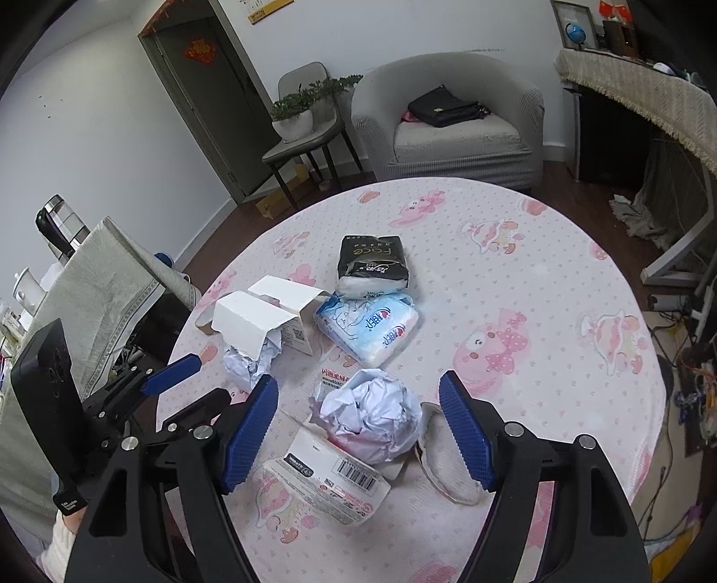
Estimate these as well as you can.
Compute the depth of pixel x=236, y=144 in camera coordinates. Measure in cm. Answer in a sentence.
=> Pixel x=236, y=144 appears at a camera distance of 204.5 cm.
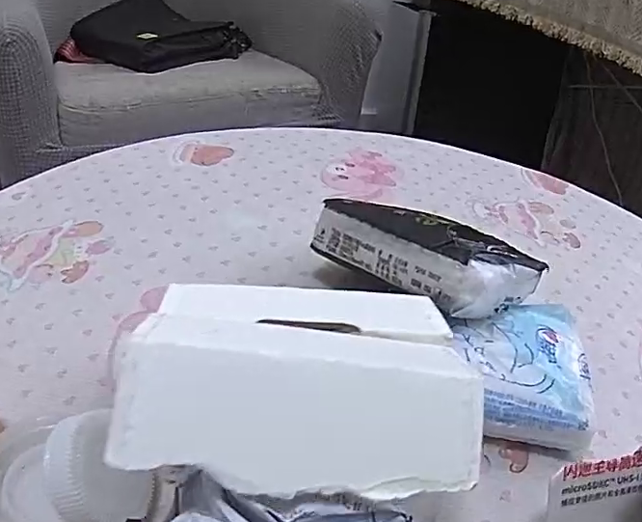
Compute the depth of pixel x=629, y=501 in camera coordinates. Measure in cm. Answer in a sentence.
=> Pixel x=629, y=501 appears at a camera distance of 13.6 cm.
